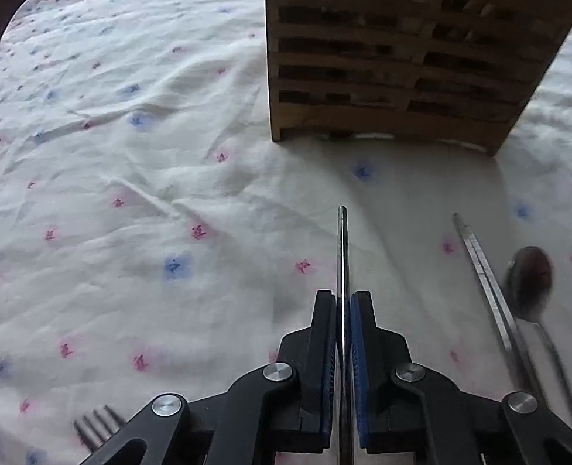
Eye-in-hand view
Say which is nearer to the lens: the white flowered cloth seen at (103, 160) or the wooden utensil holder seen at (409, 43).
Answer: The wooden utensil holder is closer to the camera.
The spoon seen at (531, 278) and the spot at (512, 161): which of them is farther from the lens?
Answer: The spot at (512, 161) is the more distant one.
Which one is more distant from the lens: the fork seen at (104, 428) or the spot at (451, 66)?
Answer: The spot at (451, 66) is the farther one.
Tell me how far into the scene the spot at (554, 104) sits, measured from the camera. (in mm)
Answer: 227 mm.
